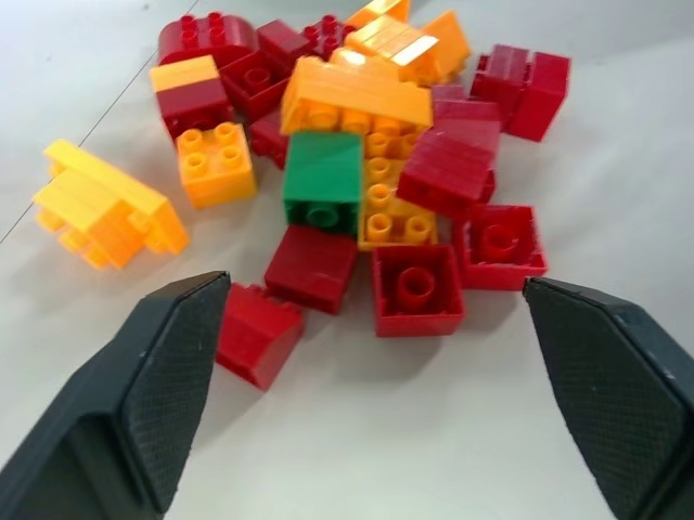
Question: From where this photo was taken, how far away is the green block near column 322, row 179? [inches]
Answer: about 6.4 in

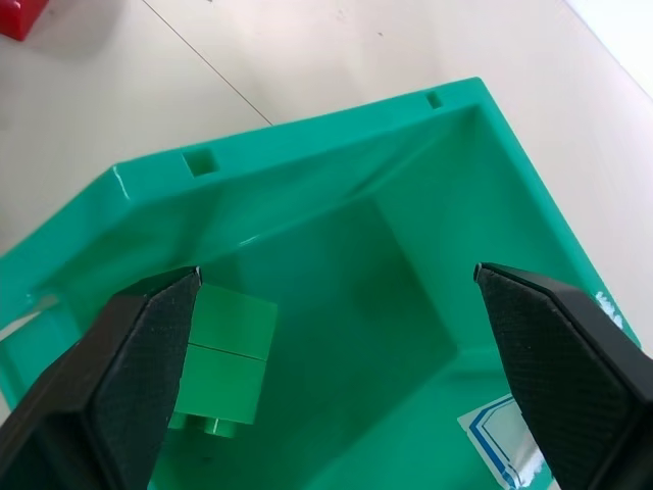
Question: From where this photo was taken, how far away is pixel column 444, row 140? [inches]
Answer: about 6.8 in

